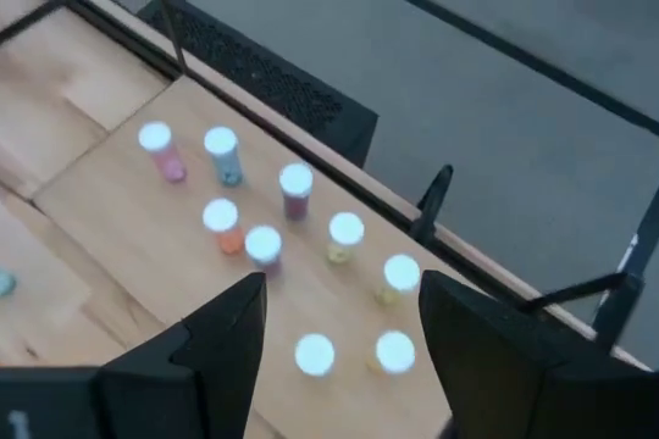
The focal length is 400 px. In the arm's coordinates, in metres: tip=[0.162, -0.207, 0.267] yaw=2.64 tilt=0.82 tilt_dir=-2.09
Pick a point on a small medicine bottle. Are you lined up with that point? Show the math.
Small medicine bottle: at (220, 212)
Where the gripper would land if lowered straight down: (318, 365)
Gap right in the picture ≈ -0.074 m
Gap up in the picture ≈ 0.108 m
Picture right, in the arm's axes = (cos(yaw), sin(yaw)) = (cos(2.64), sin(2.64)) = (-0.877, 0.481)
Picture up, in the arm's axes = (-sin(yaw), cos(yaw)) = (-0.481, -0.877)
Move = gap right × picture right + gap up × picture up = -0.074 × (-0.877, 0.481) + 0.108 × (-0.481, -0.877) = (0.013, -0.130) m
Target = tip + move = (0.162, -0.207) + (0.013, -0.130) = (0.175, -0.337) m
Length of the move = √(0.013² + (-0.130)²) = 0.131 m
Lined up (within 0.02 m)? 0.131 ≥ 0.02, so no
